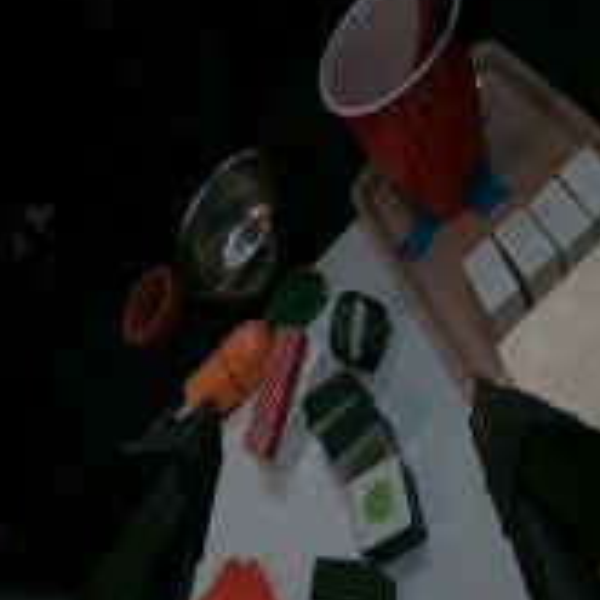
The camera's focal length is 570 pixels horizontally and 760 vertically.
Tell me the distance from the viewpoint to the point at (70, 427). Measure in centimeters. Approximately 62.1 cm.
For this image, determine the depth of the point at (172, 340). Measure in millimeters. Looks like 569 mm.
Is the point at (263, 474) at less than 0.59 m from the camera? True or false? true
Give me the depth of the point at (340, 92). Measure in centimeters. Approximately 39.3 cm.
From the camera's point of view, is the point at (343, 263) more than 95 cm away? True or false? false
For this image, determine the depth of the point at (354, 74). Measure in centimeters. About 40.5 cm from the camera.
